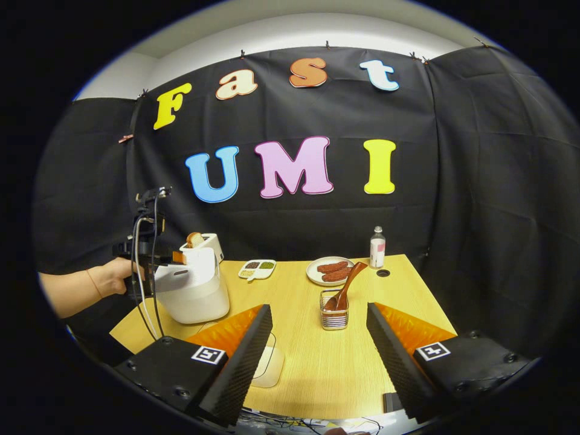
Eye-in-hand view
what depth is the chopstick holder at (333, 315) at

Its depth is about 41.9 cm.

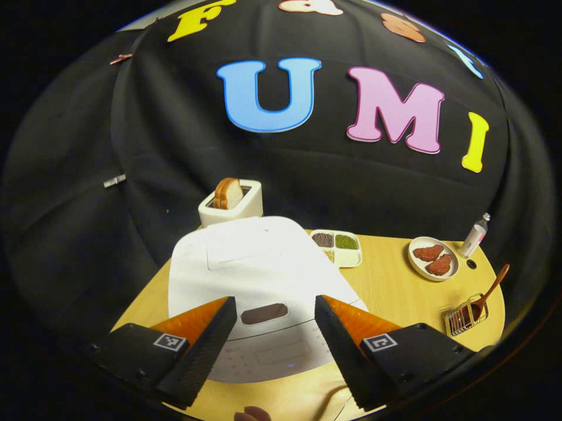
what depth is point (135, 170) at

Its depth is about 58.1 cm.

